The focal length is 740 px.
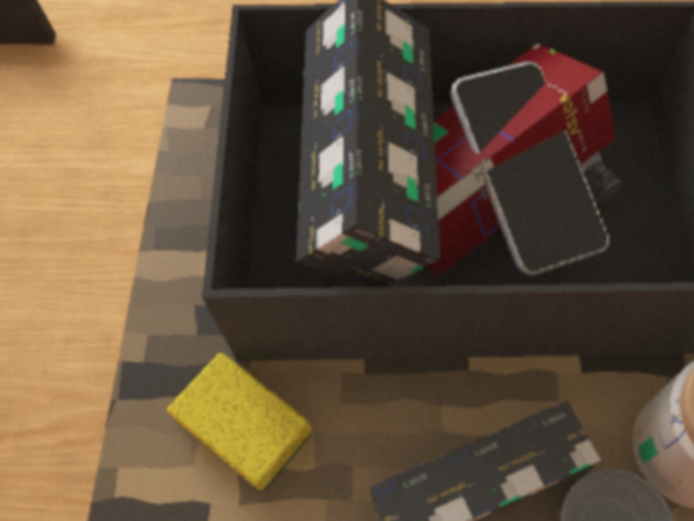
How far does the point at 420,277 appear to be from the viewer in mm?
617

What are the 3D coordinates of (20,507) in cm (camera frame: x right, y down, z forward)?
(-53.0, 40.3, 122.7)

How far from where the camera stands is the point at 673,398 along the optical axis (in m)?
0.47

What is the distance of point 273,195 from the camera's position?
2.176 ft

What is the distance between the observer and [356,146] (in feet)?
1.58

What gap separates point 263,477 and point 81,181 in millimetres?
1152

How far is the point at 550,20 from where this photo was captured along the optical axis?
1.993 ft

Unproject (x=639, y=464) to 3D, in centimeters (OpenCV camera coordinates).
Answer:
(21.7, 15.1, 52.8)

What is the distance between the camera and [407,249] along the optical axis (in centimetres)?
48.2

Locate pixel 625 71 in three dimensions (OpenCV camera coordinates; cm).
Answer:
(25.1, -17.0, 65.6)

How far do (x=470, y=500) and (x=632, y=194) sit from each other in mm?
318

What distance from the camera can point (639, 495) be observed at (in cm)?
51.2

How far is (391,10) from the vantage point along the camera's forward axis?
1.855 ft

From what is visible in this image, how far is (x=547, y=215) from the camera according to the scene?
1.795 ft
